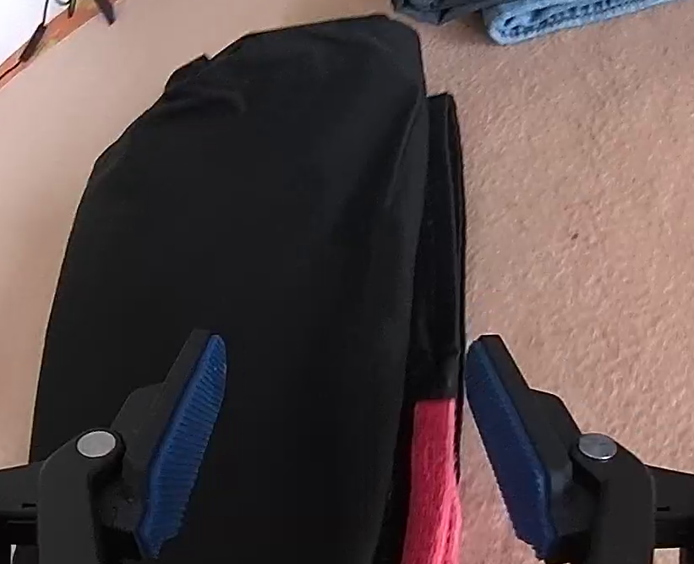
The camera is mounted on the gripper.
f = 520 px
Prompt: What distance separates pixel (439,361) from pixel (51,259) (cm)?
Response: 22.8 cm.

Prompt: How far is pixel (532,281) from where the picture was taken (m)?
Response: 0.143 m.

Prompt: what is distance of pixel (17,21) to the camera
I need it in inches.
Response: 18.2 in.

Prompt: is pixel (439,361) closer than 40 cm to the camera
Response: Yes.

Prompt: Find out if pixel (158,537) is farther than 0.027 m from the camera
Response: Yes.

